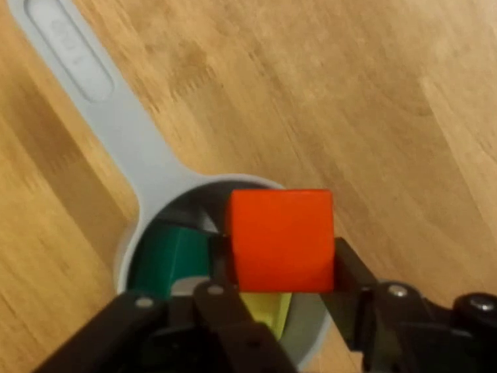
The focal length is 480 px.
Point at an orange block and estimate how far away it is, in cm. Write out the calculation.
Location: (281, 242)
Edges: (230, 241), (334, 241)
Span in the image = 334 - 230 = 104 px
True span ~ 3.2 cm
Depth = focal length * true span / span in the image = 480 * 3.2 / 104 = 14.8 cm
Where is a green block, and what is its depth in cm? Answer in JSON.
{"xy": [173, 256], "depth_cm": 17.5}
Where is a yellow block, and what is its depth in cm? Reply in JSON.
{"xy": [268, 308], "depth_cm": 17.8}
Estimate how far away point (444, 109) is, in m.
0.264
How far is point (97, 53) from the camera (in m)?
0.156
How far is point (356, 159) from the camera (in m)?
0.253
